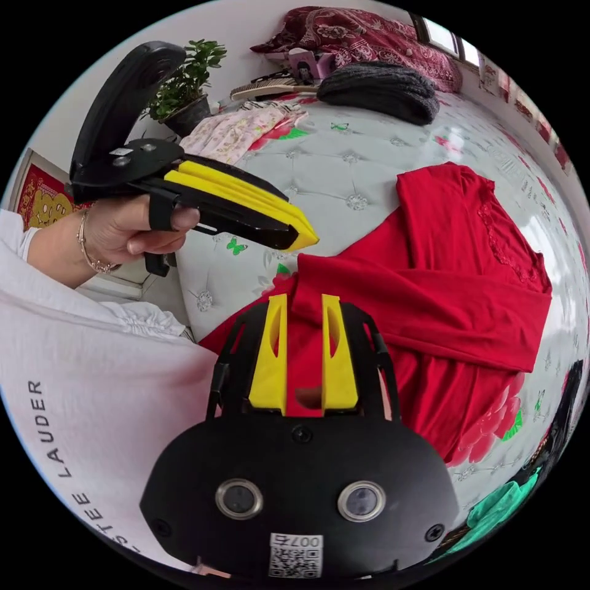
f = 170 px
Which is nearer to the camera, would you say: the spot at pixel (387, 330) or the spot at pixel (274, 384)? the spot at pixel (274, 384)
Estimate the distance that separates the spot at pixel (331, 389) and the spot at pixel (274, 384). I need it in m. ~0.023 m
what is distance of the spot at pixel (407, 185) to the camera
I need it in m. ~0.181 m
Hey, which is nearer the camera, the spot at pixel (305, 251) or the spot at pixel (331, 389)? the spot at pixel (331, 389)
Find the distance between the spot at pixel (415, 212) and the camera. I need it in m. ~0.175 m
